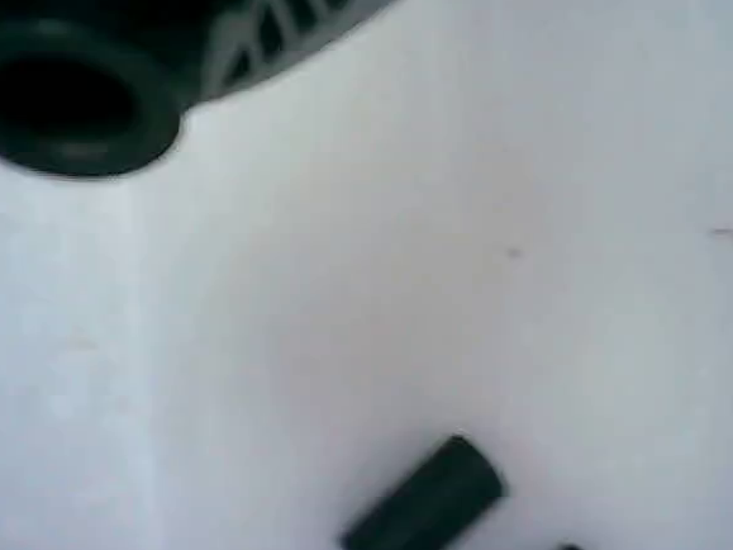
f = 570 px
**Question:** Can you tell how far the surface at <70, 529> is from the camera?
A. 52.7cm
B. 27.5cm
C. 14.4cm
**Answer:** B.

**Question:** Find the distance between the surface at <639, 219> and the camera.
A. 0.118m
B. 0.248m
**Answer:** B.

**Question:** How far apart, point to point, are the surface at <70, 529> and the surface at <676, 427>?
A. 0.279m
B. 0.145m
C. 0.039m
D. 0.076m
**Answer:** A.

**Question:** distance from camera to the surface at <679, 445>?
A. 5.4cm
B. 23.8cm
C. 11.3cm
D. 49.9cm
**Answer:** B.

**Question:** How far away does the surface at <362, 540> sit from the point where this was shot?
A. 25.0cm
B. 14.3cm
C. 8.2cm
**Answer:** A.

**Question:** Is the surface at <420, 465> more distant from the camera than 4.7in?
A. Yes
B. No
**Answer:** A.

